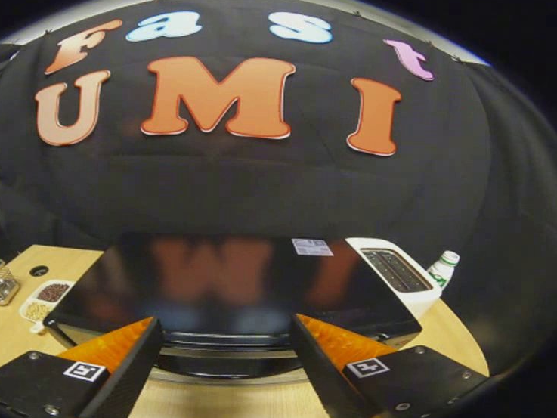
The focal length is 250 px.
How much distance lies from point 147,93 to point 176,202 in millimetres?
370

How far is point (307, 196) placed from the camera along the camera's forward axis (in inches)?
27.53

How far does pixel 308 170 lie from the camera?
0.67 m

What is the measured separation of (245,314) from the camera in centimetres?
20.2

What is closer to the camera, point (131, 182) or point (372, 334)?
point (372, 334)

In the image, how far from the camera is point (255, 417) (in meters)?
0.21

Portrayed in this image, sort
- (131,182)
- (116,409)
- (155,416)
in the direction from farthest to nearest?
(131,182)
(155,416)
(116,409)

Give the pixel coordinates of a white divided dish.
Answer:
(45,300)

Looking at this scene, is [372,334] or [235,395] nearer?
[372,334]

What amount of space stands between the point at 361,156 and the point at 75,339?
75.8cm

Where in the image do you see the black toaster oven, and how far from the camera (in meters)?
(226, 287), 0.238 meters

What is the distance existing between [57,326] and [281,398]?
0.31 meters

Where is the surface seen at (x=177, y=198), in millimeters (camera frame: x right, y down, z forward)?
(-276, -38, 646)

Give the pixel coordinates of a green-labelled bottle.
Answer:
(444, 266)

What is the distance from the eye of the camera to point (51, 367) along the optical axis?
43 mm

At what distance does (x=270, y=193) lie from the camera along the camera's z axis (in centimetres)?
68.1

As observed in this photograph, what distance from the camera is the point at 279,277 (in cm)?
27.3

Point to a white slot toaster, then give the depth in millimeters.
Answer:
[398, 272], 436 millimeters

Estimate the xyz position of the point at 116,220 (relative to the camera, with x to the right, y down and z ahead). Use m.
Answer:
(-0.491, 0.028, 0.637)

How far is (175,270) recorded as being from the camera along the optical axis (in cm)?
25.3

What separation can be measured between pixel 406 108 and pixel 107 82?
0.88 metres
